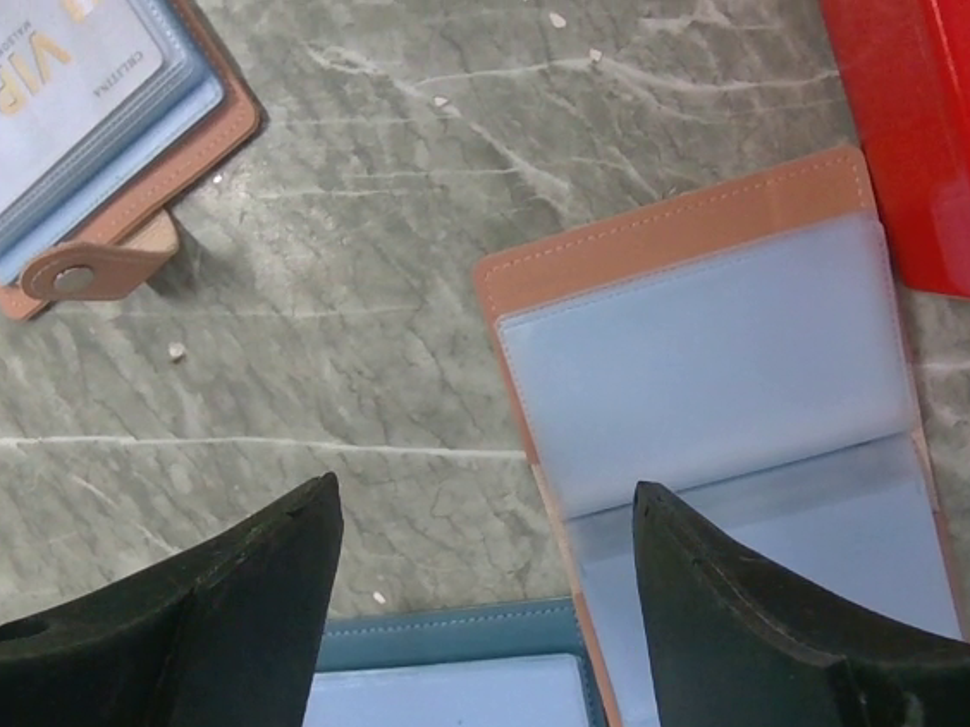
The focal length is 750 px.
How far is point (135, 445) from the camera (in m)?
0.24
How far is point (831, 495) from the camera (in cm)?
19.7
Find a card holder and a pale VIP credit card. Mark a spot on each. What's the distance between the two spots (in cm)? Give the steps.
Card holder: pixel (697, 332), depth ≈ 18.8 cm
Pale VIP credit card: pixel (7, 73), depth ≈ 20.4 cm
Difference across the image ≈ 20.0 cm
Depth difference = 20.4 - 18.8 = 1.6 cm
Straight-line distance = √(difference across the image² + depth difference²) = √(20.0² + 1.6²) = 20.1 cm
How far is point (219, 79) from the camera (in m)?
0.20
